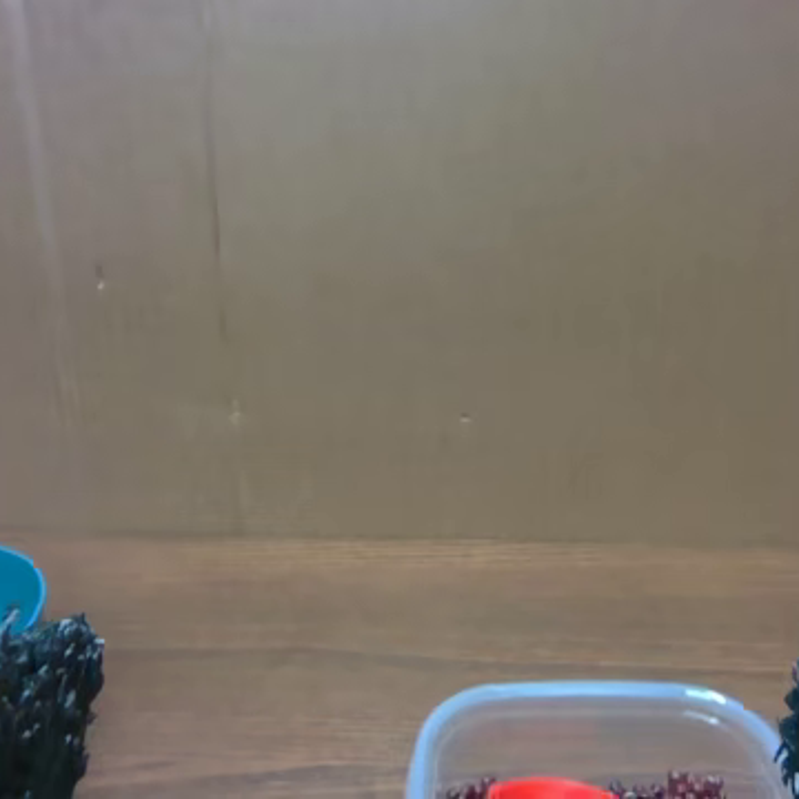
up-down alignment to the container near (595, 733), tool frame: 21.4 cm down
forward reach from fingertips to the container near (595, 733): 17.0 cm
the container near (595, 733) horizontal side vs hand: right
